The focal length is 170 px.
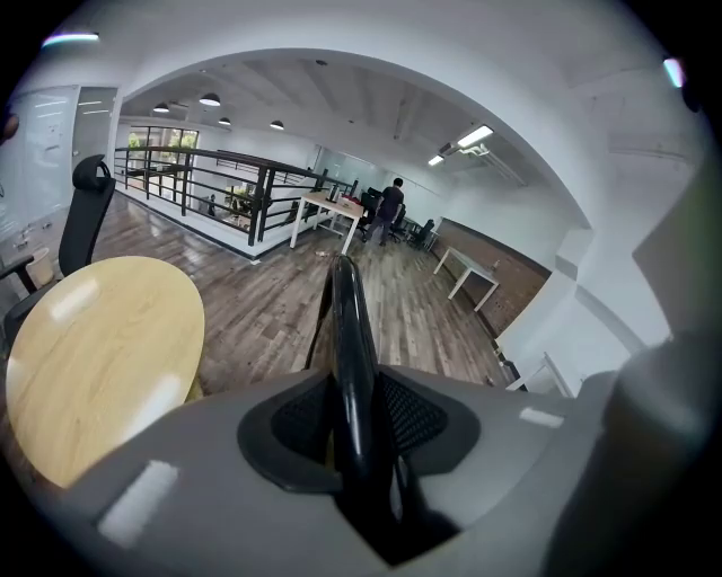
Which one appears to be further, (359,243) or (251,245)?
(359,243)

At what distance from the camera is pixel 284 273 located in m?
1.726

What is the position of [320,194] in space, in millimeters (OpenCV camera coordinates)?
(-509, -1307, 2268)

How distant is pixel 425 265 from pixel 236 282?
410.6cm

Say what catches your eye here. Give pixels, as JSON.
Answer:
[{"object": "person", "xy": [388, 207]}]

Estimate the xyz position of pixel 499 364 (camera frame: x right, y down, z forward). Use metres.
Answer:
(1.980, 1.115, 1.814)

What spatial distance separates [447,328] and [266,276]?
2.260 meters

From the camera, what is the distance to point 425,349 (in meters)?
1.586

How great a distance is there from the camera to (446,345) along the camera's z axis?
1.765m

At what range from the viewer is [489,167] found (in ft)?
10.902

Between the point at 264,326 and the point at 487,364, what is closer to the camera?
the point at 264,326

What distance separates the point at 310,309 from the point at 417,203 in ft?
18.219

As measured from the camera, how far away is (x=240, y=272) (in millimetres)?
1461

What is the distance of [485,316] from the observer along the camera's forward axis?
2.716m

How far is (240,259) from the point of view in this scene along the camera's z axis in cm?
160.0

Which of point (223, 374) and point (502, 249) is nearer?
point (223, 374)

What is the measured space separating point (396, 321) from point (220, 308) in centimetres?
163.7

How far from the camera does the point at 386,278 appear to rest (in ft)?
8.508
